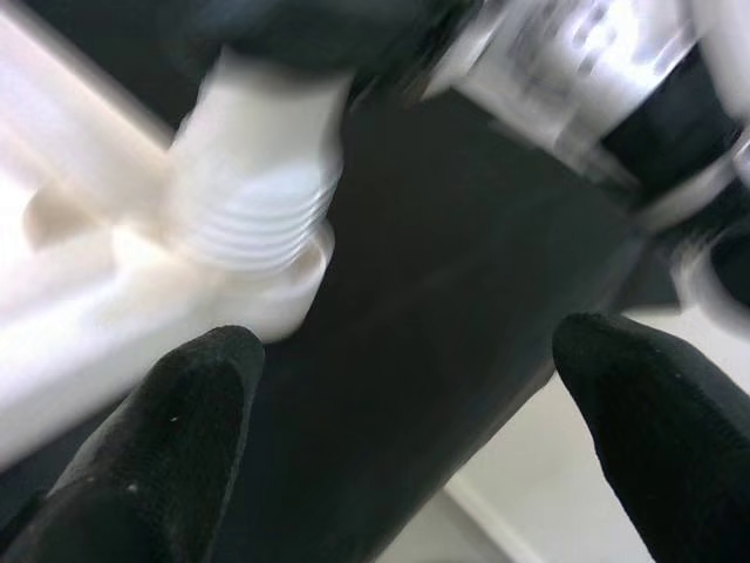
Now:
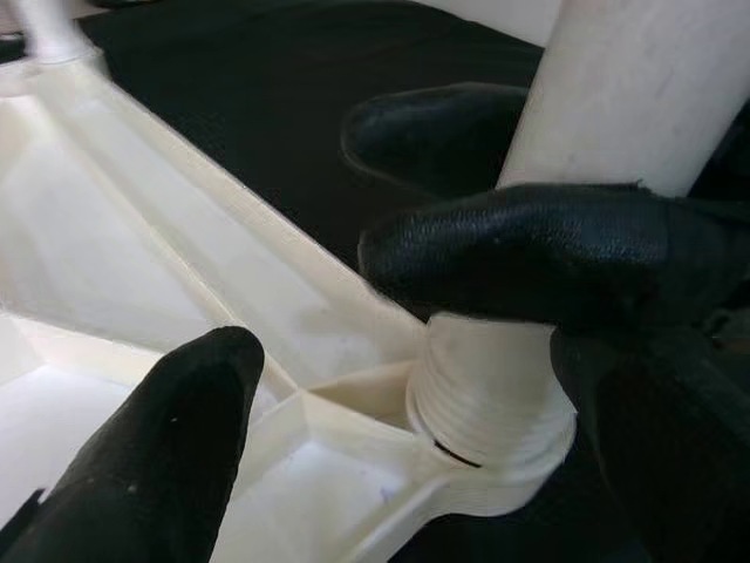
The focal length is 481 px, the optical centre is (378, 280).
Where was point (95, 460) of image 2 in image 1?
on the gripper
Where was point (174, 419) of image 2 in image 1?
on the gripper
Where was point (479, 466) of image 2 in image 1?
[251, 293]
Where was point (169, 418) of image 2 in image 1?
on the gripper
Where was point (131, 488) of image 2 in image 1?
on the gripper
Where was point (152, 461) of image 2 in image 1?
on the gripper
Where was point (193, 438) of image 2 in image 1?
on the gripper
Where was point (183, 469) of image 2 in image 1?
on the gripper
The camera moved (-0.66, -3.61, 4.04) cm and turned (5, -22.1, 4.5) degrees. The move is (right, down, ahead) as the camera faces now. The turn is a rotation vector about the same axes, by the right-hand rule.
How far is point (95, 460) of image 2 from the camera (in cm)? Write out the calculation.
In image 1: it moves with the camera, so can't triangulate
Estimated depth: about 6.0 cm
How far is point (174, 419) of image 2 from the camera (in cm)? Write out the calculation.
In image 1: it moves with the camera, so can't triangulate
Estimated depth: about 6.8 cm
